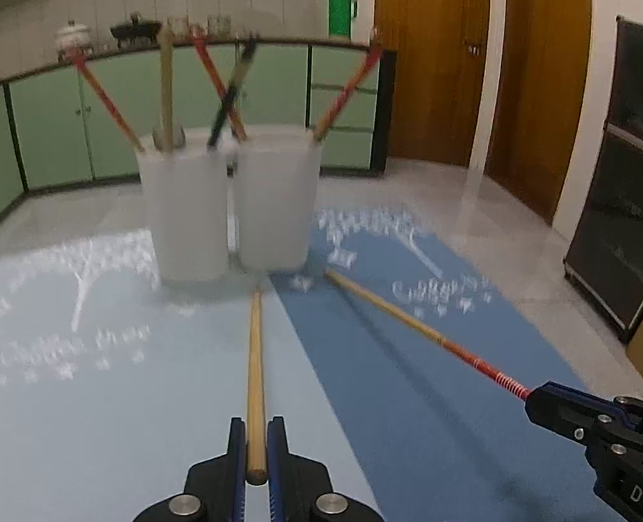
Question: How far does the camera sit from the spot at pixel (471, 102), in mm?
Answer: about 2665 mm

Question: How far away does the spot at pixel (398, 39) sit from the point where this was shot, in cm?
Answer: about 234.1 cm

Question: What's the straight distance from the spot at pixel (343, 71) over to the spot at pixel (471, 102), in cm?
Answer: about 129.0 cm

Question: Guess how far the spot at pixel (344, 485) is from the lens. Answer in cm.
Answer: about 18.8 cm

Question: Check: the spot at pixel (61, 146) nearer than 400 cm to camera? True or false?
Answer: true

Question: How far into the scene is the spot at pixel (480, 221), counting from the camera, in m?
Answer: about 1.958 m

